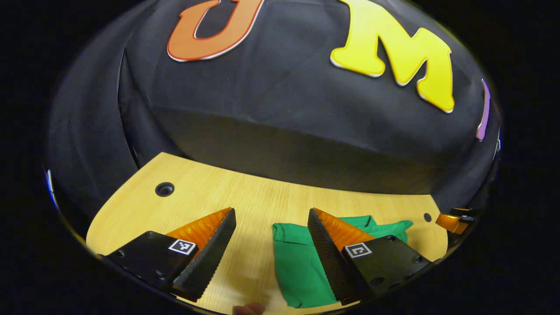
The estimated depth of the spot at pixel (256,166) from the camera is 31 centimeters.
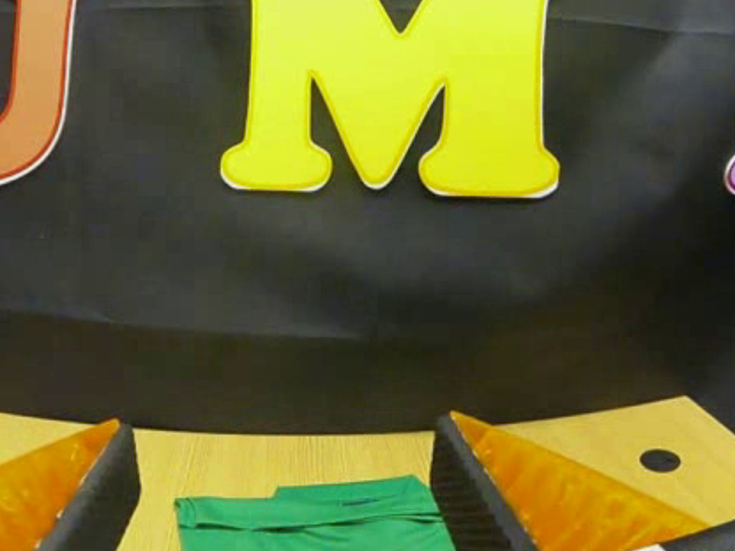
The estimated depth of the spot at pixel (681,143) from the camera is 45 centimeters.
